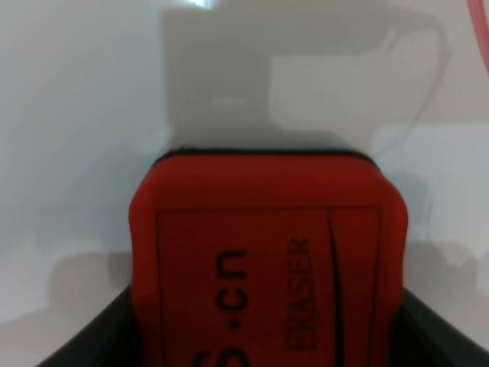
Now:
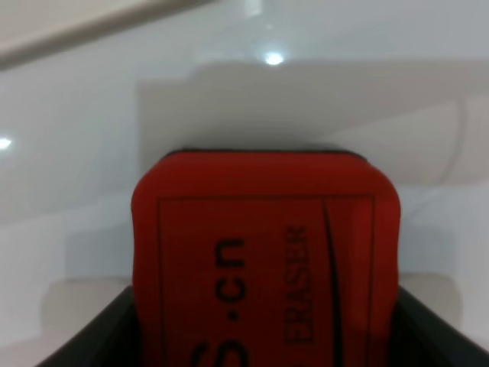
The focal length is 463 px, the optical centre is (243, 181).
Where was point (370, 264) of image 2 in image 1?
moved
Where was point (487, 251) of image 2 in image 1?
out of view
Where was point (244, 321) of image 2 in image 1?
moved
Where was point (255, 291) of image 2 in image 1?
moved
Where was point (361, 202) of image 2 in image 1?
moved
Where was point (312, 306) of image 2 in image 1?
moved
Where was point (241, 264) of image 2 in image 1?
moved
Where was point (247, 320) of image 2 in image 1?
moved
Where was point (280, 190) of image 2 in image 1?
moved
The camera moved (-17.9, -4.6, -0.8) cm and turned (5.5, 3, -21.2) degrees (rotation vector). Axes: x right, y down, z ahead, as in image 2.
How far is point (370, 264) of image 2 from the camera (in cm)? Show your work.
Same point in image 1: it moved, so can't triangulate
Estimated depth ≈ 9.8 cm
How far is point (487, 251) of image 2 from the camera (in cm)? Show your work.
Same point in image 1: out of view, so can't triangulate
Estimated depth ≈ 12.4 cm
